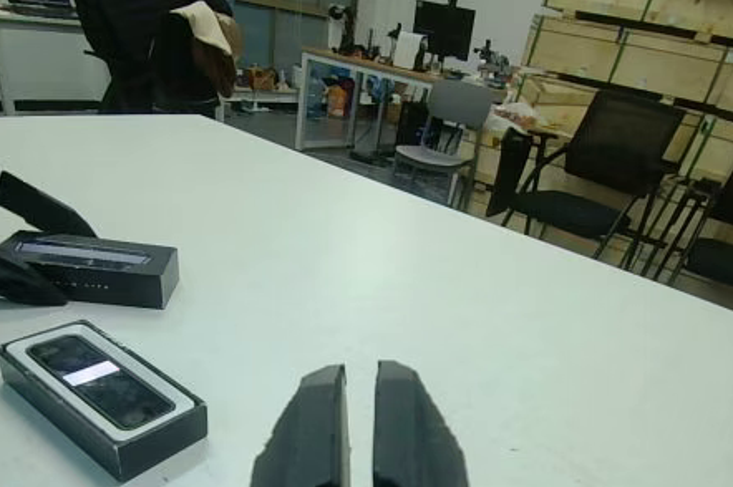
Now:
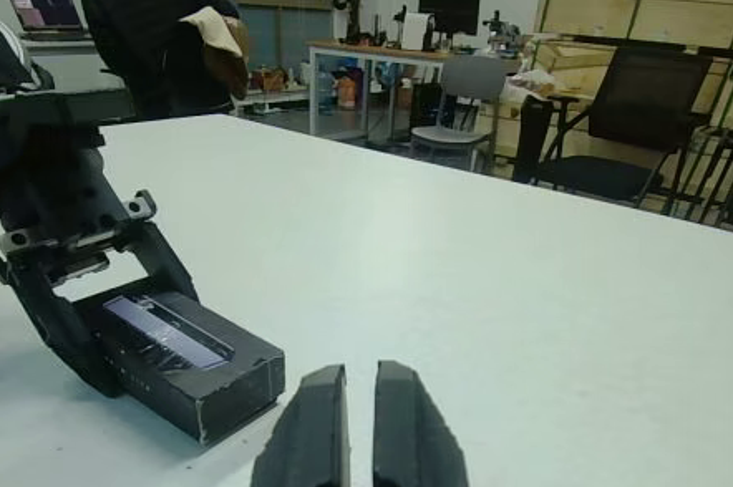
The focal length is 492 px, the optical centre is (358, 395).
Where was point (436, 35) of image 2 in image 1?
[428, 56]
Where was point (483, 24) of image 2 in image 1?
[474, 51]
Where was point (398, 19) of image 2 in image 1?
[392, 35]
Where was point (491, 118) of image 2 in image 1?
[473, 144]
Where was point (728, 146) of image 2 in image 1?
[694, 196]
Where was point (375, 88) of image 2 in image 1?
[365, 100]
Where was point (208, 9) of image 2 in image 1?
[200, 3]
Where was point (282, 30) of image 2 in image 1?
[277, 31]
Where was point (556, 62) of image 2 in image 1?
[539, 97]
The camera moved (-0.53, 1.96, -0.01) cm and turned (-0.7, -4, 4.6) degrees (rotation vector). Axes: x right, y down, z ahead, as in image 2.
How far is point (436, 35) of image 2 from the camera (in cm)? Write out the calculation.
Same point in image 1: (428, 56)
Lens distortion: small
With the camera's turn undone = (428, 56) rotated by (0.7, 4, -4.6) degrees = (436, 37)
Disparity in y = 37 - 35 = 2 px, too small to triangulate
Depth ≈ 326.4 cm
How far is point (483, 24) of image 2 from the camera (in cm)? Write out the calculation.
Same point in image 1: (474, 51)
Lens distortion: small
With the camera's turn undone = (474, 51) rotated by (0.7, 4, -4.6) degrees = (483, 26)
Disparity in y = 26 - 24 = 2 px, too small to triangulate
Depth ≈ 331.6 cm
